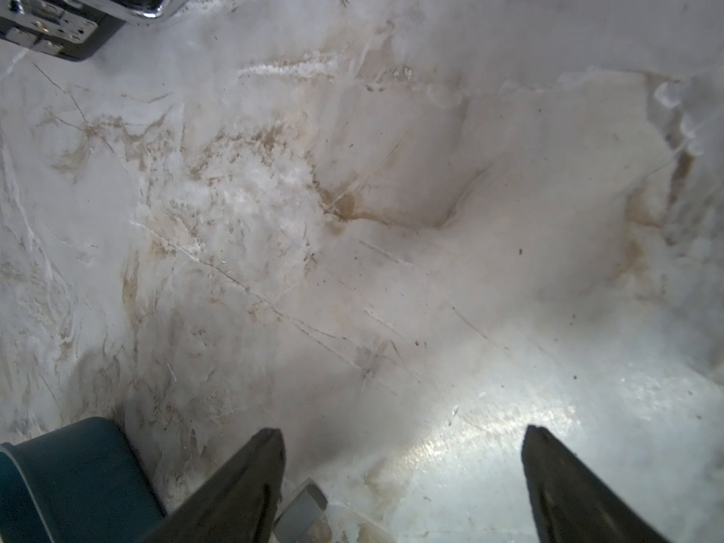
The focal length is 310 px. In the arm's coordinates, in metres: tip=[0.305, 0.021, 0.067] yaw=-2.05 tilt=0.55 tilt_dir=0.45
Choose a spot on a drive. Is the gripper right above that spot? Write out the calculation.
Drive: pixel (301, 510)
Spot straight below the gripper: (458, 368)
Gap right in the picture ~ -0.100 m
Gap up in the picture ~ -0.112 m
Picture right, in the arm's axes = (cos(yaw), sin(yaw)) = (cos(-2.05), sin(-2.05)) = (-0.461, -0.887)
Picture up, in the arm's axes = (-sin(yaw), cos(yaw)) = (0.887, -0.461)
Move = gap right * picture right + gap up * picture up = -0.100 * (-0.461, -0.887) + (-0.112) * (0.887, -0.461) = (-0.053, 0.140) m
New position = tip + move = (0.305, 0.021) + (-0.053, 0.140) = (0.252, 0.161) m
Length of the move = sqrt((-0.053)**2 + 0.140**2) = 0.150 m
Lined up (within 0.02 m)? 0.150 >= 0.02, so no
